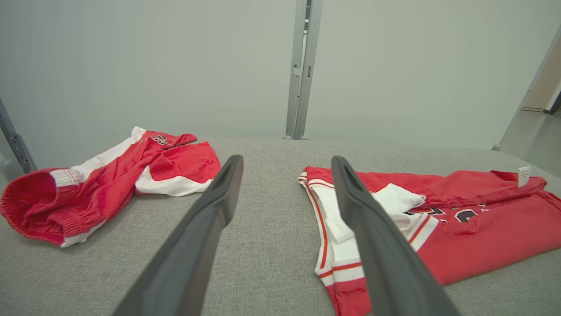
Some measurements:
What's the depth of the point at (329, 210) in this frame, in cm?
The depth is 26.4 centimeters.
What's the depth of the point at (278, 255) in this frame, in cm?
The depth is 23.4 centimeters.
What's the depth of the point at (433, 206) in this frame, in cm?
The depth is 30.0 centimeters.
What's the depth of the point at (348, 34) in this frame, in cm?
The depth is 69.6 centimeters.
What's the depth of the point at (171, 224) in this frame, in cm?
The depth is 25.9 centimeters.
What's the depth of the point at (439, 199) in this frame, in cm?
The depth is 30.0 centimeters.
